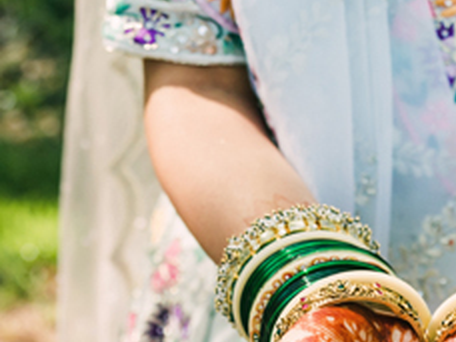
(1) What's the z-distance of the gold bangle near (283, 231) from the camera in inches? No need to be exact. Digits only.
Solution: 27
